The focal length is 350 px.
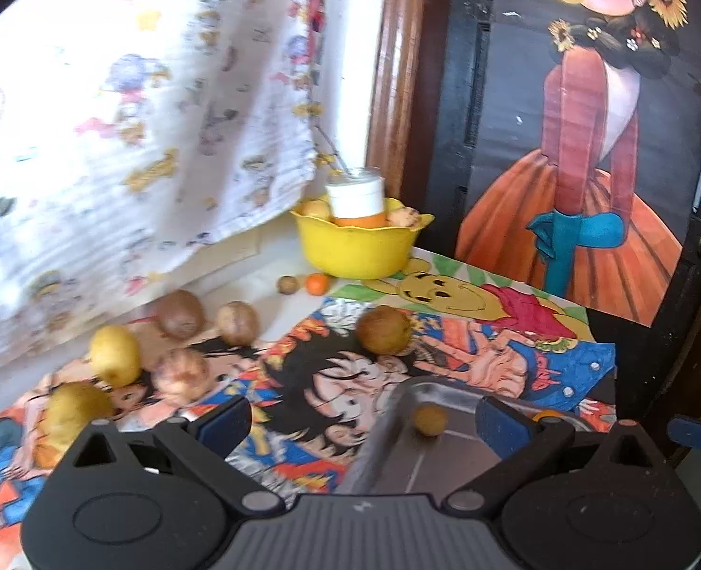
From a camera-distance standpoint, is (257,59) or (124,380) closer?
(124,380)

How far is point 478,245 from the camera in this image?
0.83 m

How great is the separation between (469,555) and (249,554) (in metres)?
0.04

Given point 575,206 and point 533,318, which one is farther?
point 575,206

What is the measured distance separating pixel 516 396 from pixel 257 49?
51.9cm

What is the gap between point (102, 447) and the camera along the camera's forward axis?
0.07 metres

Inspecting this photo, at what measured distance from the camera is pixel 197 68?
272 mm

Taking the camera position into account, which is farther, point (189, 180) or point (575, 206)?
point (575, 206)

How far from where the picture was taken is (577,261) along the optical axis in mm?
734

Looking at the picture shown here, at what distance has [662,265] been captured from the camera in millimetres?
630

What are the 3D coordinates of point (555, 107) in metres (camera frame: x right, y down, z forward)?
(0.461, -0.421, 0.632)

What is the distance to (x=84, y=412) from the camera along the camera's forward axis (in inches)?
7.53

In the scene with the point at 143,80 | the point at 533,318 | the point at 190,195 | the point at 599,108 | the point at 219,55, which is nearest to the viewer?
the point at 143,80

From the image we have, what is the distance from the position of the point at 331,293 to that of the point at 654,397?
1.03 metres

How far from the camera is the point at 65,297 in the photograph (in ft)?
0.73

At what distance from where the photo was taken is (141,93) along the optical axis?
0.23 meters

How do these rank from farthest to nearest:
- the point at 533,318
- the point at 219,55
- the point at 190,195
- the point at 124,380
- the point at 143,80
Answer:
the point at 533,318
the point at 190,195
the point at 219,55
the point at 124,380
the point at 143,80

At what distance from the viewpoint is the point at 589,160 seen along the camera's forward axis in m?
0.64

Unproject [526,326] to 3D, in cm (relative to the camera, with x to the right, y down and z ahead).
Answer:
(24.7, 5.6, 44.7)

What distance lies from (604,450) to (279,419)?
10.09 inches

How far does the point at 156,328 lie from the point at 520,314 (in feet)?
1.64

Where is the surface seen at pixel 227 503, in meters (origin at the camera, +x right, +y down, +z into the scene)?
(-0.025, 0.042, 0.056)

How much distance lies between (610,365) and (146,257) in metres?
0.52
